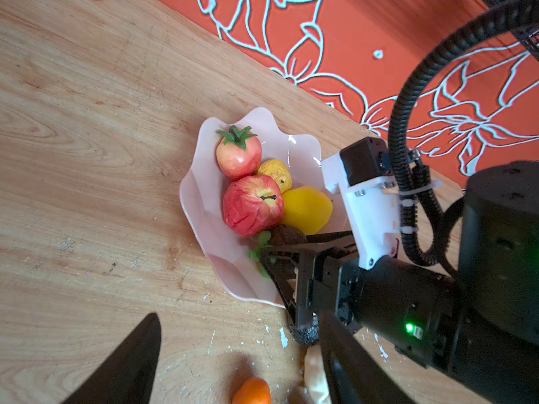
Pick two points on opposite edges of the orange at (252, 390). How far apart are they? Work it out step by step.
Actual size ≈ 3.1 cm
Endpoints: (238, 390), (270, 390)
Size in pixels = 270 - 238 = 32 px
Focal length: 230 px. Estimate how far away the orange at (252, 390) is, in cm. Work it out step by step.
Depth = focal length × actual size / size in pixels = 230 × 3.1 / 32 = 22.3 cm
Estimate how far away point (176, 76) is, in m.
0.376
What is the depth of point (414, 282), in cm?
15.3
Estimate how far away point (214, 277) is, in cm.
27.3
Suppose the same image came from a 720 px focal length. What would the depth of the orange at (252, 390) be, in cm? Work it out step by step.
Depth = focal length × actual size / size in pixels = 720 × 3.1 / 32 = 69.8 cm
